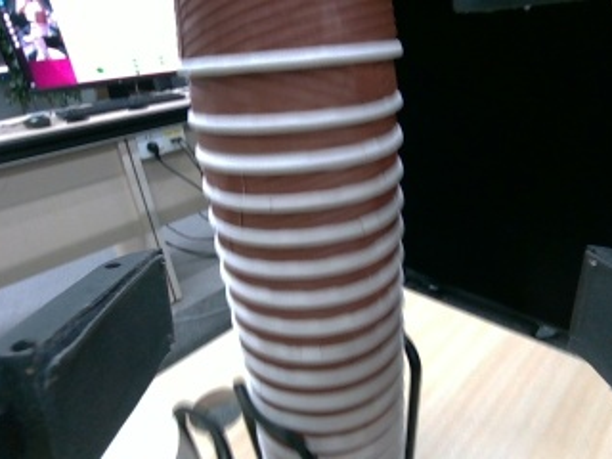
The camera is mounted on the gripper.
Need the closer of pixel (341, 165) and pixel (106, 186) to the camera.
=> Pixel (341, 165).
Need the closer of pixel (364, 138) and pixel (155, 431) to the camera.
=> Pixel (364, 138).
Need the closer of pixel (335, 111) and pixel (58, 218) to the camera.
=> Pixel (335, 111).
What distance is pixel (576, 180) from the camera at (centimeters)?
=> About 83.9cm.
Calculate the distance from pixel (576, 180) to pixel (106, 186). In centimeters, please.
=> About 135.8cm.
